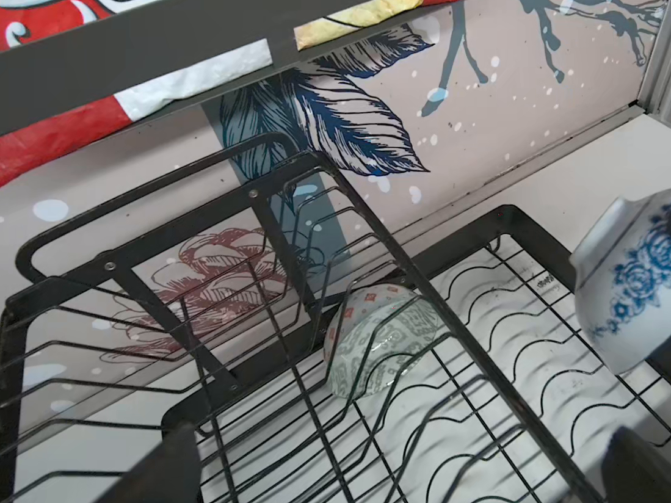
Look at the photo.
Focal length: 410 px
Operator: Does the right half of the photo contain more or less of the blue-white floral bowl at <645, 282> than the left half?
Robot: more
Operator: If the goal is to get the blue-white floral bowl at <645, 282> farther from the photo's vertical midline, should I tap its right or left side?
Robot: left
